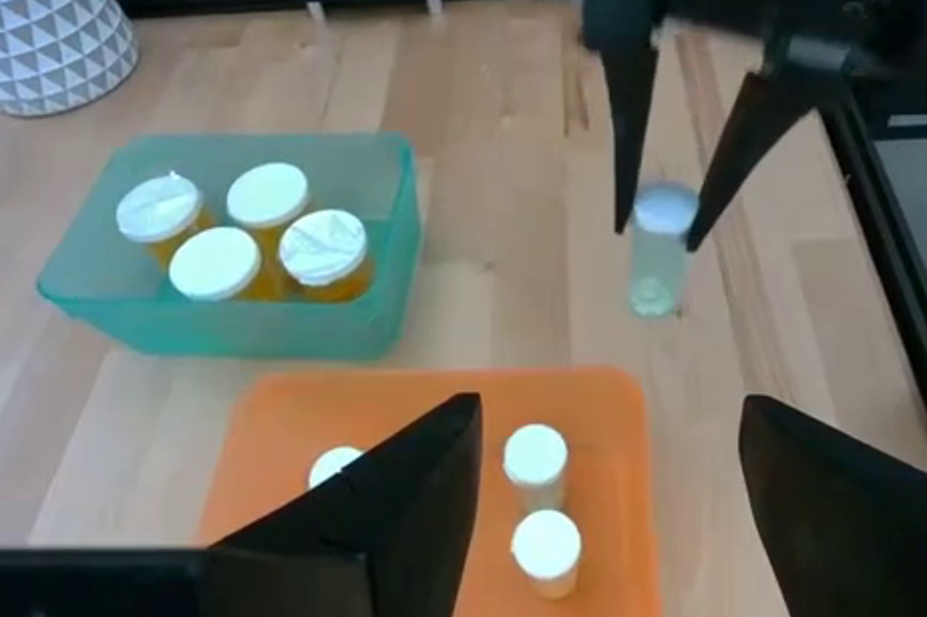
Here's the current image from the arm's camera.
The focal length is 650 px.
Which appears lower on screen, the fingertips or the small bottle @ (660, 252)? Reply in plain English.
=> In the image, the fingertips appear lower than the small bottle @ (660, 252).
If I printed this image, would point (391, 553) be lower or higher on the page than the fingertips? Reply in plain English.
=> Point (391, 553) is lower in the image.
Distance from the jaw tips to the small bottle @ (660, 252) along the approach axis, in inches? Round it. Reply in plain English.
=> Depth-wise, along the approach, the small bottle @ (660, 252) lies in front of the fingers by 7 inches.
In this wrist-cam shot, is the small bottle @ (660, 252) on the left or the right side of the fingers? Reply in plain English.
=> To center on the small bottle @ (660, 252), the arm must translate right.
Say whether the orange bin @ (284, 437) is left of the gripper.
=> yes
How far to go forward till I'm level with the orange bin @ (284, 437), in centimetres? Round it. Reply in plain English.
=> Depth-wise, along the approach, the orange bin @ (284, 437) lies in front of the fingers by 19 centimetres.
